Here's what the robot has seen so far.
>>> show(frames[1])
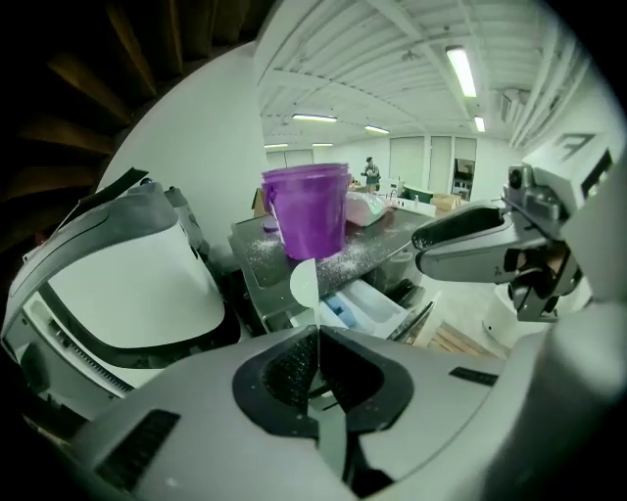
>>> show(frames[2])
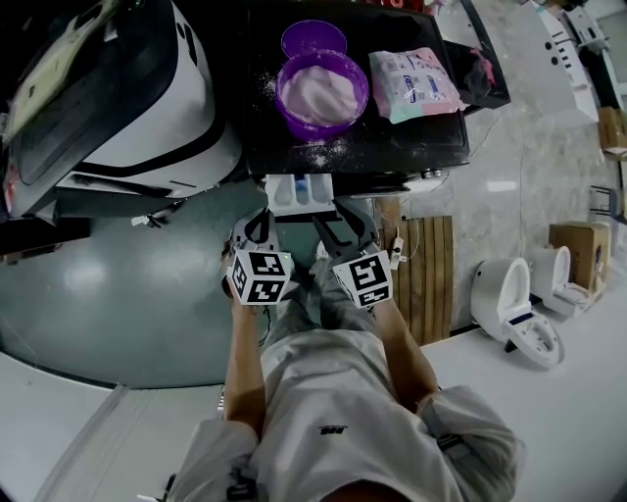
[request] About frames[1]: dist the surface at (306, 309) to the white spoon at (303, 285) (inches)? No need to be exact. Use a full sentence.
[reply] The real-world distance between the surface at (306, 309) and the white spoon at (303, 285) is approximately 5 inches.
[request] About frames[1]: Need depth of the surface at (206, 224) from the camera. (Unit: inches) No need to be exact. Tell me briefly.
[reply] The depth at the surface at (206, 224) is 50 inches.
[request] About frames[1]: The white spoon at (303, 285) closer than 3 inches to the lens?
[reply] No.
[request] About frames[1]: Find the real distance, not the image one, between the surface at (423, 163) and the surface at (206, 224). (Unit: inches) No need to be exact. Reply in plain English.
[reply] Straight-line distance, the surface at (423, 163) to the surface at (206, 224): 235 inches.
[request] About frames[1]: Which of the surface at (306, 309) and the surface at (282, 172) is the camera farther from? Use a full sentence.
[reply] Comparing how far the surface at (306, 309) and the surface at (282, 172) are from the camera, the farther is the surface at (306, 309).
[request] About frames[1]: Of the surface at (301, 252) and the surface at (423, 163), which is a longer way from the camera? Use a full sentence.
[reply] Between the surface at (301, 252) and the surface at (423, 163), the object deeper in the scene is the surface at (423, 163).
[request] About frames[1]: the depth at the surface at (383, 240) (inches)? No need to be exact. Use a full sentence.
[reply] The estimated depth of the surface at (383, 240) from the camera is 13 inches.
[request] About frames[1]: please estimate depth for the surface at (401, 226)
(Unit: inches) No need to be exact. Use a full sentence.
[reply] The camera sees the surface at (401, 226) at a depth of 15 inches.
